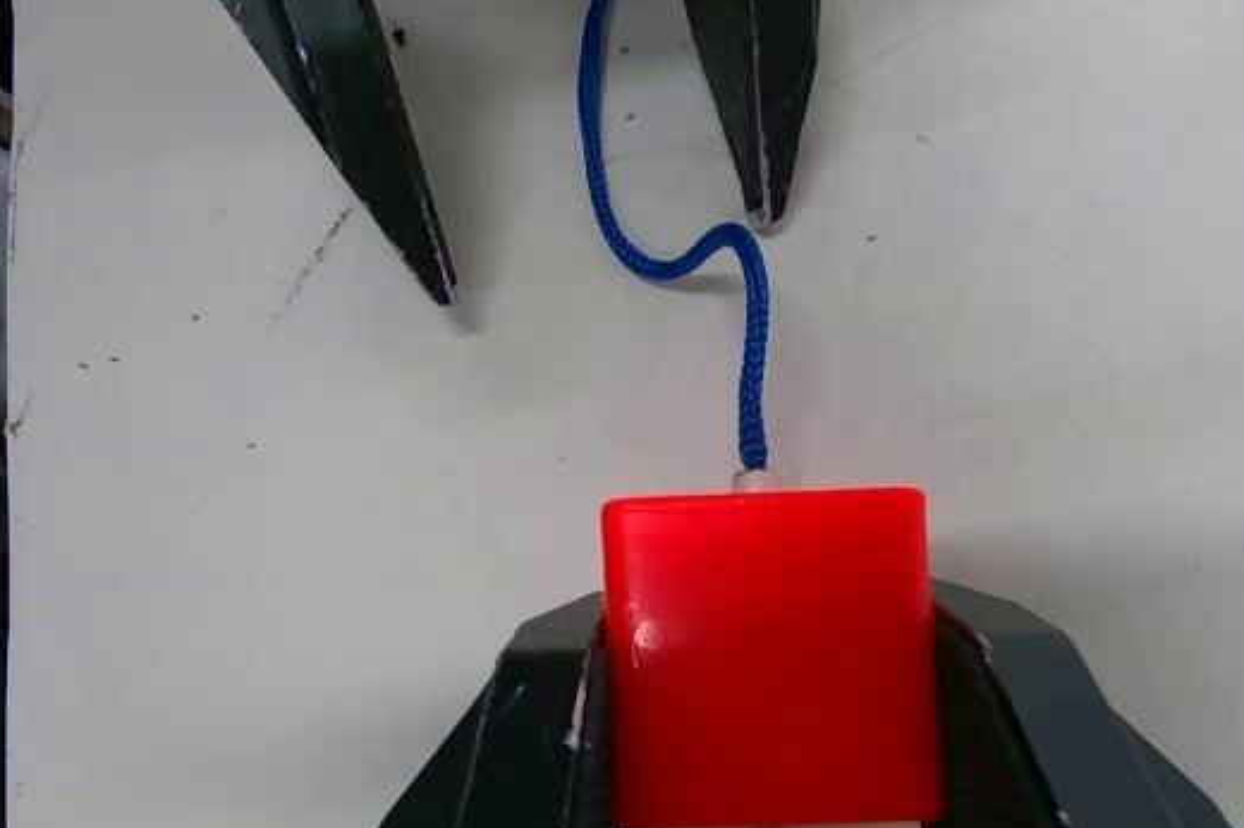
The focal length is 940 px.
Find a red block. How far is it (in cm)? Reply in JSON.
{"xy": [766, 613], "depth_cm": 8.2}
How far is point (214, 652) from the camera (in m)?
0.111
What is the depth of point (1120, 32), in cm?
12.0
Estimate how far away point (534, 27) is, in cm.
12.7
